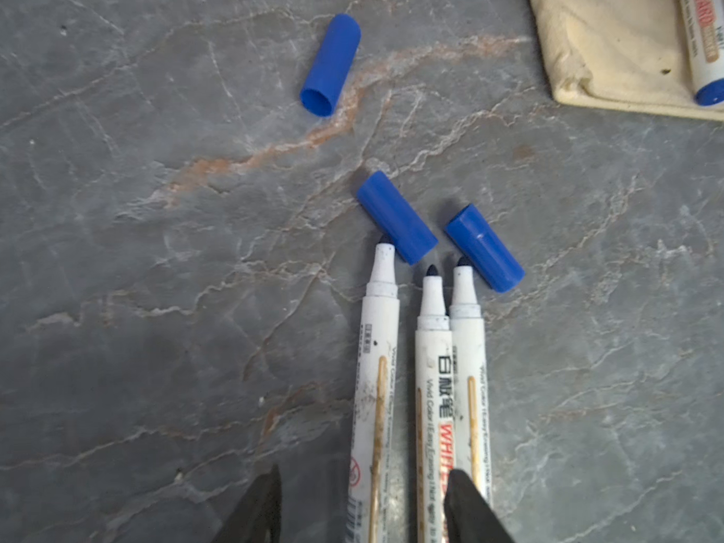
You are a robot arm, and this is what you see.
Which side of the cream fabric glove is the midpoint between the short blue plastic cap at column 381, row 198 and the cream fabric glove, right or left?

left

If someone viewed this photo upside down, would the cream fabric glove look higher than the short blue plastic cap at column 381, row 198 to them?

no

Sorting the short blue plastic cap at column 381, row 198 and the cream fabric glove by pixel x in descending order, which comes first, the cream fabric glove or the short blue plastic cap at column 381, row 198?

the cream fabric glove

In top-left-origin pixel coordinates, would checking whether the y of the short blue plastic cap at column 381, row 198 exceeds the y of the cream fabric glove return true?

yes

